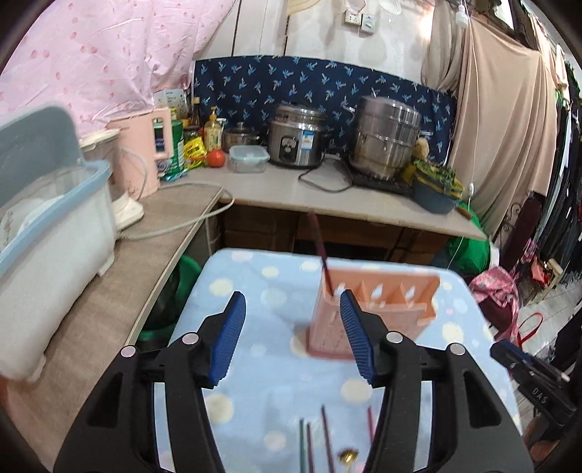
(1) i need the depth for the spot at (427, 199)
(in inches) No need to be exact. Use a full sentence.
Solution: The spot at (427, 199) lies at roughly 30 inches from the camera.
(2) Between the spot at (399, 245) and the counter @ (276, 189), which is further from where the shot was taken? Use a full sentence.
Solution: Between the counter @ (276, 189) and the spot at (399, 245), the object deeper in the scene is the spot at (399, 245).
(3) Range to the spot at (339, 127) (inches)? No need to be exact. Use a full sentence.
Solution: In this image, the depth of the spot at (339, 127) is roughly 42 inches.
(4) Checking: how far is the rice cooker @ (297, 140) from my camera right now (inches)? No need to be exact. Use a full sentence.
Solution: In camera coordinates, the rice cooker @ (297, 140) has a depth of 32 inches.
